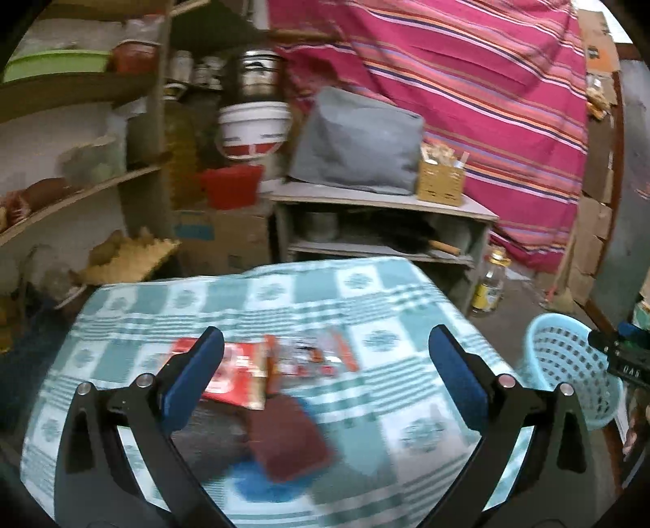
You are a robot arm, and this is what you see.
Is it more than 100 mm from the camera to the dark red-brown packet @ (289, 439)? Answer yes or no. Yes
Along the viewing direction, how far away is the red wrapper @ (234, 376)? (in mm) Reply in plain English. Maybe 218 mm.
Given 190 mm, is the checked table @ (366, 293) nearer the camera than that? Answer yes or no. No
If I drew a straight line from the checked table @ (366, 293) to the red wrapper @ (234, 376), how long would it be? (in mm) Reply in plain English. It comes to 278 mm.
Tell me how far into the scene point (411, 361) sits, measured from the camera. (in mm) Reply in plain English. It's about 295 mm away.
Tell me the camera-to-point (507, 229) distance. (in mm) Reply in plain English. 1081 mm.
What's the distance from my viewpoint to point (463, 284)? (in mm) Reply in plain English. Depth: 907 mm.
